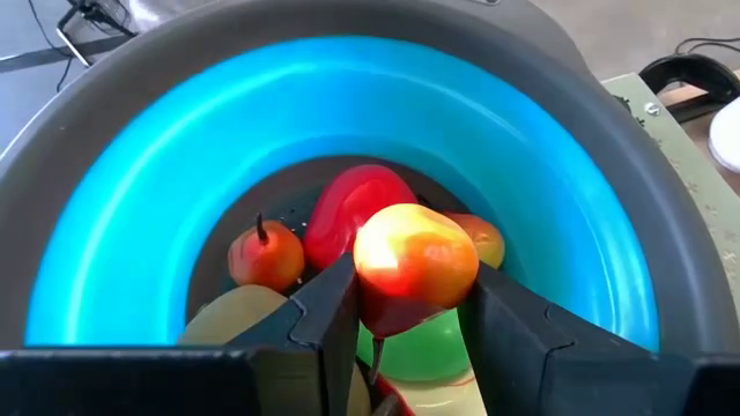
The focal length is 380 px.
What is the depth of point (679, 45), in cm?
180.0
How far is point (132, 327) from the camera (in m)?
0.122
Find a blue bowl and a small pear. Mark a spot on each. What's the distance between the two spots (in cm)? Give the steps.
Blue bowl: pixel (128, 220), depth ≈ 12.2 cm
Small pear: pixel (264, 254), depth ≈ 14.6 cm
Gap across the image ≈ 4.1 cm
Depth gap = 14.6 - 12.2 = 2.4 cm
Straight-line distance = √(gap across the image² + depth gap²) = √(4.1² + 2.4²) = 4.8 cm
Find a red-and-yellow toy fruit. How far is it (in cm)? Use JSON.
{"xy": [415, 265], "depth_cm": 7.9}
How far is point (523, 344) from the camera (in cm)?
6.6
